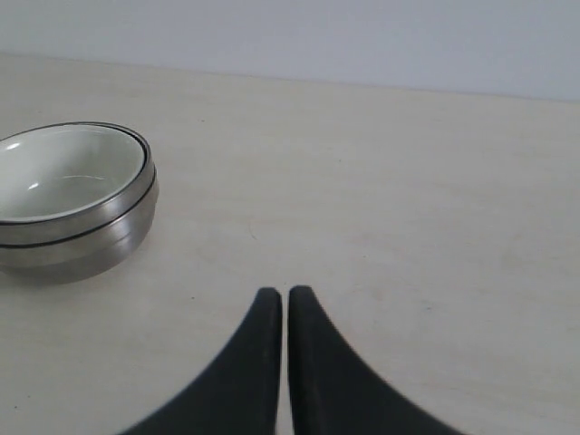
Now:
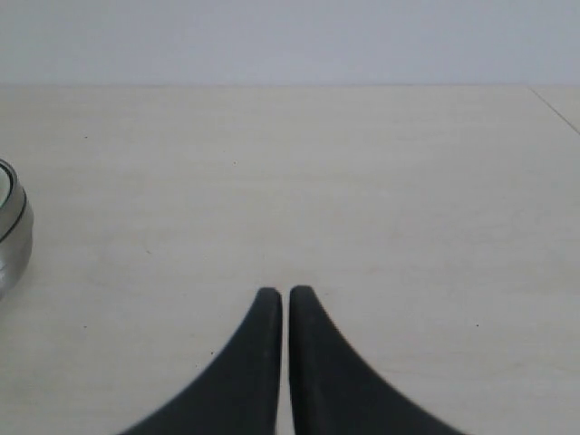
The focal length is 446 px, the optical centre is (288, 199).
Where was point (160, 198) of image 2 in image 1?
[268, 186]
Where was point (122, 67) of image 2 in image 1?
[242, 58]
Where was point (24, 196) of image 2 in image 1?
[154, 170]
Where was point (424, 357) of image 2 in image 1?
[533, 392]
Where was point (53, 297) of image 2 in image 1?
[167, 265]
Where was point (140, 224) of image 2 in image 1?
[247, 209]
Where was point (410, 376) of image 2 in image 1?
[516, 409]
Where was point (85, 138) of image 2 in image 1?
[204, 122]
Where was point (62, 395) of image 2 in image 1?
[170, 357]
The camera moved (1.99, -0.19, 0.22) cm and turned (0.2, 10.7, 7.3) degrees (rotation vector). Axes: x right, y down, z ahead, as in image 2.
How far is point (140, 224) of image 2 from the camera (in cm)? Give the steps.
Match in image 1: (247, 209)
Lens distortion: small
With the camera's turn undone = (247, 209) rotated by (-0.2, -10.7, -7.3) degrees = (163, 222)
Shift in x = 163 - 140 = 23 px
Pixels from centre = 163 - 288 = -125 px
Depth = (focal length * move right - pixels from centre * move ahead) / shift = (446 * 1.99 - (-125) * 0.22) / 23 = (887.54 - (-27.5)) / 23 = 915.04 / 23 = 39.8 cm
